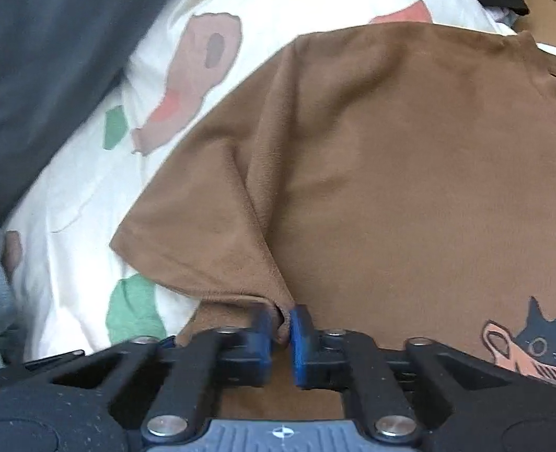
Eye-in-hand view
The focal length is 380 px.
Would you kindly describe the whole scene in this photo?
A black gripper at the bottom of the view is pinching a fold of a brown garment. The garment is spread over a white cloth printed with colourful shapes, including green and pinkish ones. Some dark material is visible at the upper left.
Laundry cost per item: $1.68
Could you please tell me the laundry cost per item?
The laundry cost per item is $1.68.
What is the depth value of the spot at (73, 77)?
13.1 in
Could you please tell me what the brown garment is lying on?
A white patterned cloth
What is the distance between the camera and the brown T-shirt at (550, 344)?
6.7 in
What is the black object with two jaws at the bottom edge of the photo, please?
A gripper
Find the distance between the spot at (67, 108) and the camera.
14.0 in
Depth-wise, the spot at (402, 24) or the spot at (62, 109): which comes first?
The spot at (402, 24)
